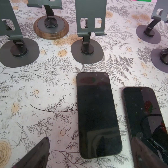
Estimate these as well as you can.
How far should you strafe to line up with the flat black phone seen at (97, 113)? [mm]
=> 13 mm to the right or so.
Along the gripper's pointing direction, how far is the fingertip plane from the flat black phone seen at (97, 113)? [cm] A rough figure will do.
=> Close to 7 cm.
